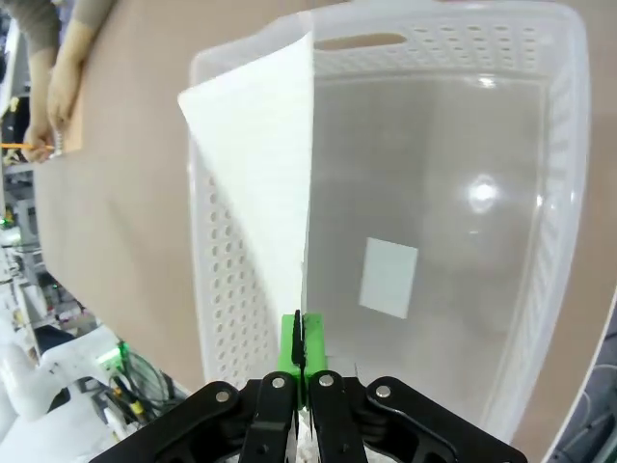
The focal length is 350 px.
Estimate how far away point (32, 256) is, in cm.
189.3
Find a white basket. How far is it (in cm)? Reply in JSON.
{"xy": [492, 72], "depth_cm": 16.2}
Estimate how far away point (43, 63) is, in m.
0.567
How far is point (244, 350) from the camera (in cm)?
27.0
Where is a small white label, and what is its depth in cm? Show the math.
Pixel: (388, 272)
Opposite edges: (362, 274), (412, 282)
Apparent span = √((412 - 362)² + (282 - 274)²) = 51 px
True span ≈ 3.5 cm
Depth = focal length · true span / apparent span = 350 · 3.5 / 51 = 24.0 cm
